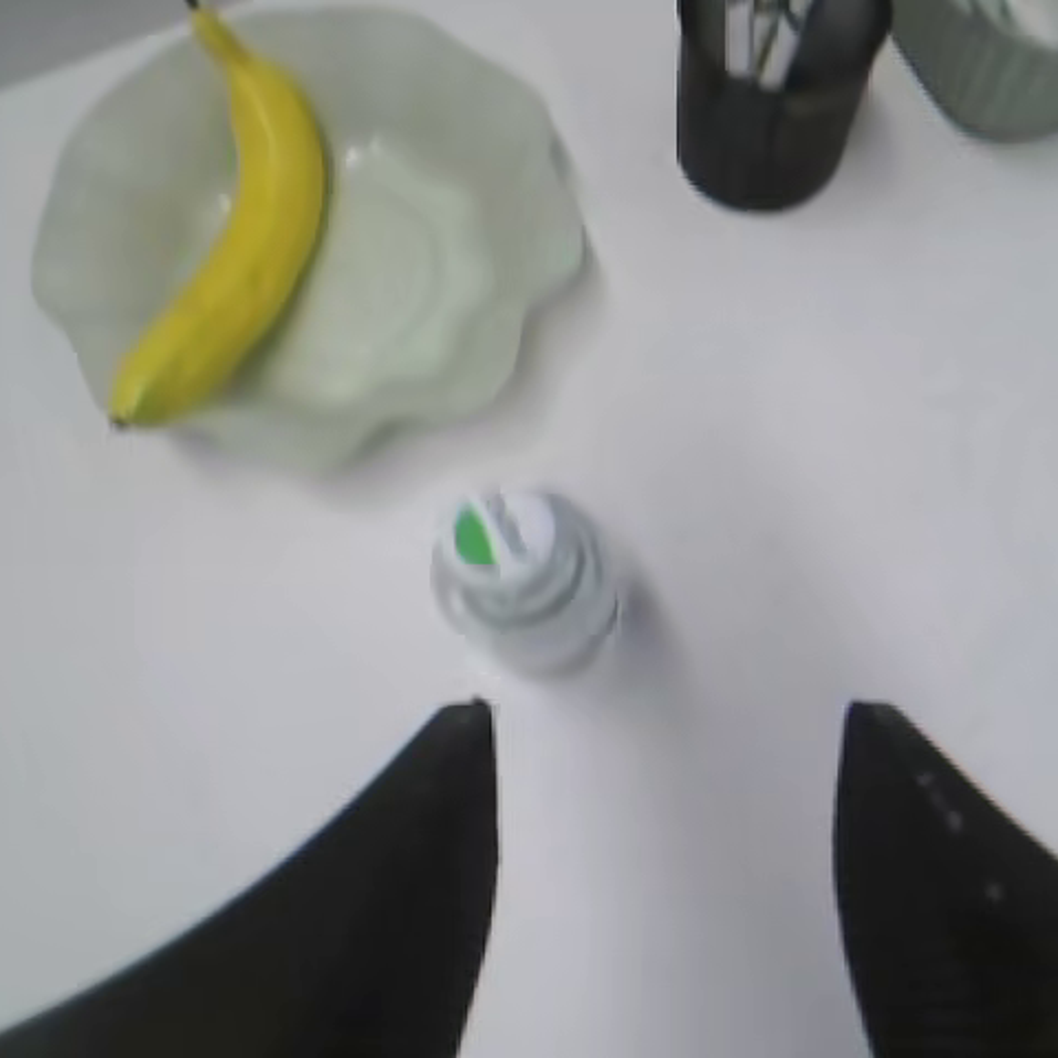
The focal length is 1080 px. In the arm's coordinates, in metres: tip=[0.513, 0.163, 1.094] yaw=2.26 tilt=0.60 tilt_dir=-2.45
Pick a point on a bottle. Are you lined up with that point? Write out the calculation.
Bottle: pixel (525, 578)
Going straight down, the gripper lands at: (647, 748)
Offset right in the image ≈ -0.034 m
Offset up in the image ≈ 0.044 m
Image right, in the arm's axes = (cos(yaw), sin(yaw)) = (cos(2.26), sin(2.26)) = (-0.636, 0.772)
Image up, in the arm's axes = (-sin(yaw), cos(yaw)) = (-0.772, -0.636)
Move = offset right × image right + offset up × image up = -0.034 × (-0.636, 0.772) + 0.044 × (-0.772, -0.636) = (-0.012, -0.054) m
Target = tip + move = (0.513, 0.163) + (-0.012, -0.054) = (0.501, 0.109) m
Length of the move = √((-0.012)² + (-0.054)²) = 0.055 m
Lined up (within 0.02 m)? 0.055 ≥ 0.02, so no
